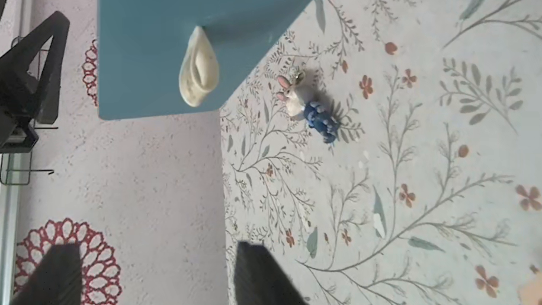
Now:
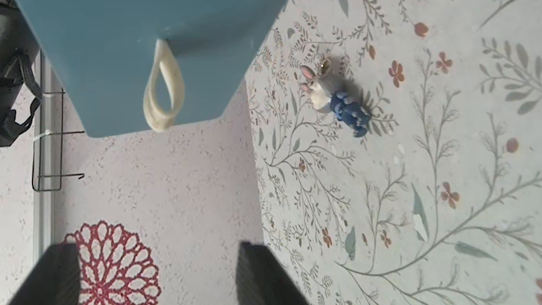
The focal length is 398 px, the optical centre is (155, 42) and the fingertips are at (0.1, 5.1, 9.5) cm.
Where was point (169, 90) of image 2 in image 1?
[200, 71]
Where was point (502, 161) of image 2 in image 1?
[453, 164]
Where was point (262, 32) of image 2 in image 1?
[280, 30]
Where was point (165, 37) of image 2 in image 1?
[203, 25]
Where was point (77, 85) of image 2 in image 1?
[113, 65]
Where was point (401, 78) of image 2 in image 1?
[370, 91]
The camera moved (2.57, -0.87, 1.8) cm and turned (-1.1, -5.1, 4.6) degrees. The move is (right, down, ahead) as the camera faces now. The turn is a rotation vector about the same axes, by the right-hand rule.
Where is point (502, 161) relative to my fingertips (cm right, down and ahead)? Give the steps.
In image 1: (453, 164)
Lens distortion: small
With the camera's turn undone = (453, 164) rotated by (1.1, 5.1, -4.6) degrees = (520, 137)
Parallax in y = 137 - 161 = -24 px
Pixels from centre = 137 - 42 = 95 px
Depth = (focal length × move down - pixels from centre × move ahead) / parallax = (398 × (-0.87) - 95 × 1.8) / (-24) = (-346.26 - 171) / (-24) = -517.26 / (-24) = 21.6 cm
Right of the camera ≈ 18.9 cm
Down from the camera ≈ 6.0 cm
From the fingertips = (right, down, depth) - fingertips = (18.9, 6.0, 21.6) - (0.1, 5.1, 9.5) = (18.8, 0.9, 12.1) cm
Between the fingers? no
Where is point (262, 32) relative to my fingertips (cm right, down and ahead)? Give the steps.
In image 1: (280, 30)
Lens distortion: small
With the camera's turn undone = (280, 30) rotated by (1.1, 5.1, -4.6) degrees = (319, 10)
Parallax in x = 319 - 262 = 57 px
Pixels from centre = 319 - 155 = 164 px
Depth = (focal length × move right - pixels from centre × move ahead) / parallax = (398 × 2.57 - 164 × 1.8) / 57 = (1022.86 - 295.2) / 57 = 727.66 / 57 = 12.8 cm
Right of the camera = (x - centre x) × depth / focal length = (262 - 155) × 12.8 / 398 = 3.4 cm
Down from the camera = (y - centre y) × depth / focal length = (32 - 42) × 12.8 / 398 = -0.3 cm
From the fingertips = (right, down, depth) - fingertips = (3.4, -0.3, 12.8) - (0.1, 5.1, 9.5) = (3.3, -5.4, 3.3) cm
Between the fingers? no
